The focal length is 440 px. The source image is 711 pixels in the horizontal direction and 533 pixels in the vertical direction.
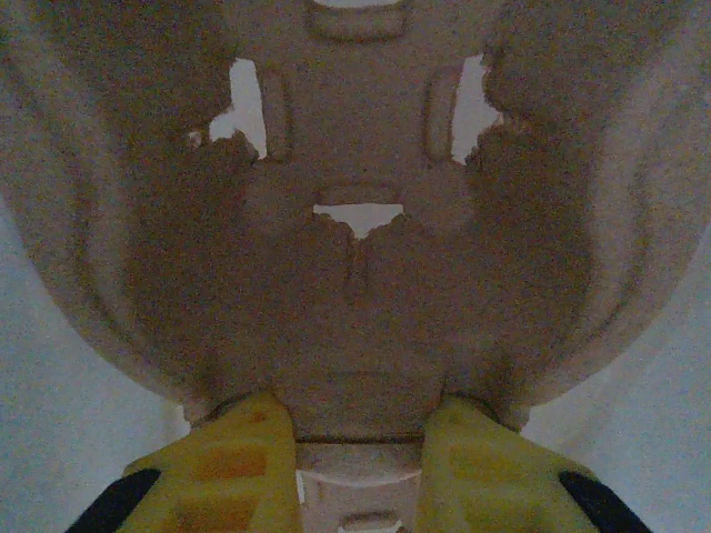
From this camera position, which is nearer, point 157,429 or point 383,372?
point 383,372

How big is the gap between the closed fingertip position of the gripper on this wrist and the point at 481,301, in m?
0.037

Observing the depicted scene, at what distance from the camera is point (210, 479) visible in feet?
0.205

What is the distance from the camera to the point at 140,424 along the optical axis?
298 mm

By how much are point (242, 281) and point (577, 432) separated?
11.23 inches

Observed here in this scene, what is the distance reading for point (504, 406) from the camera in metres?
0.090

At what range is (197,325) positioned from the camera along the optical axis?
0.091 metres

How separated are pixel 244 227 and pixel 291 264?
0.014 meters

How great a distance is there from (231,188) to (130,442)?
0.283 m

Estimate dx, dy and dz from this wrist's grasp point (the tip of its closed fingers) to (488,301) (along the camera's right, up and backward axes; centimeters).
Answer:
(2.8, 2.6, 0.0)

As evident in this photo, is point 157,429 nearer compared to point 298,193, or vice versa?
point 298,193

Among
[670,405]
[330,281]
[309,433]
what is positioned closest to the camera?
[309,433]

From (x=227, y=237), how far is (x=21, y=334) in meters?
0.262

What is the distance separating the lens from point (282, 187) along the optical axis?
0.100 metres

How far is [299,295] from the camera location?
96 millimetres

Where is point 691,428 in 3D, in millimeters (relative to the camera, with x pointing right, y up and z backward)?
(225, -108, -288)

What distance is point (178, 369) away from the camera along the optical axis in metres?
0.087

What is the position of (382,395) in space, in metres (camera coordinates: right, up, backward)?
(0.006, -0.025, -0.086)

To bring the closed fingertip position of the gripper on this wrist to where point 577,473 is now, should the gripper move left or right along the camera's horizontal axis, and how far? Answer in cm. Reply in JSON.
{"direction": "right", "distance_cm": 3.1}

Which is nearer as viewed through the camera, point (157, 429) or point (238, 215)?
point (238, 215)

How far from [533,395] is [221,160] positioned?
0.081 metres

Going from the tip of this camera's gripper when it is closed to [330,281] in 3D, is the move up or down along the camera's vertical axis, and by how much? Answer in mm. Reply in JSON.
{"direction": "up", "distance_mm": 30}

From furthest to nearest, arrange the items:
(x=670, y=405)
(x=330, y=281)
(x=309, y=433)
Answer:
(x=670, y=405) > (x=330, y=281) > (x=309, y=433)

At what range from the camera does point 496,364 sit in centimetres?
9.2

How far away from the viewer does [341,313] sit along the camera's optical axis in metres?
0.094

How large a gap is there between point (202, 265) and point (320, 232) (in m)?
0.028

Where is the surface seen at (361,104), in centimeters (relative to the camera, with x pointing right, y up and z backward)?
(0.2, 3.2, -8.7)
